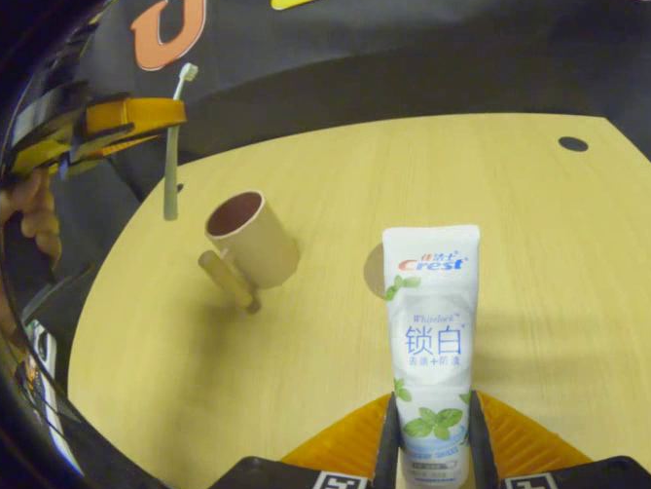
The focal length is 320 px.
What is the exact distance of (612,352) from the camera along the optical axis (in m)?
0.168

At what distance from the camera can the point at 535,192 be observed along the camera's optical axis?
334 millimetres

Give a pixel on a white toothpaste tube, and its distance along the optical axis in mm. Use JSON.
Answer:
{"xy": [432, 320], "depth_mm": 105}

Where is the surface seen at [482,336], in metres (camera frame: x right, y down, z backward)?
(0.131, 0.091, -0.235)

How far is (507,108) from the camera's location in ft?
1.666

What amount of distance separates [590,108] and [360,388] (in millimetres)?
703

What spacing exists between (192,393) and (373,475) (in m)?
0.317

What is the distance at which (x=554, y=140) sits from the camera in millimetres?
400

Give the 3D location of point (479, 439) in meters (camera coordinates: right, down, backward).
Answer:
(0.048, 0.081, -0.083)

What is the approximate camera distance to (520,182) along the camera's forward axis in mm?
357

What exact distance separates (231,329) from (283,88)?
1.835 ft

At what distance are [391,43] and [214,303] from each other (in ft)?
1.908

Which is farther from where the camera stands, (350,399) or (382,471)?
(350,399)

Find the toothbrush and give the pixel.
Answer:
(170, 179)

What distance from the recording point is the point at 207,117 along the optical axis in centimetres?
71.5

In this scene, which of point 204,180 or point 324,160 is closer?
point 324,160

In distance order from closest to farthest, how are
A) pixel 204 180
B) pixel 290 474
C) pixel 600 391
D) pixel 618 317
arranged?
pixel 290 474 < pixel 600 391 < pixel 618 317 < pixel 204 180

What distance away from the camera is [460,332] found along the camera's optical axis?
4.02 inches

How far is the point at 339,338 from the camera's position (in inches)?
11.44

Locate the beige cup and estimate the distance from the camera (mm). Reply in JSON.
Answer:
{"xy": [253, 236], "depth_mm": 323}

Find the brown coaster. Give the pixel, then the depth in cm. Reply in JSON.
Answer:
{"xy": [373, 270], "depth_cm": 33.7}
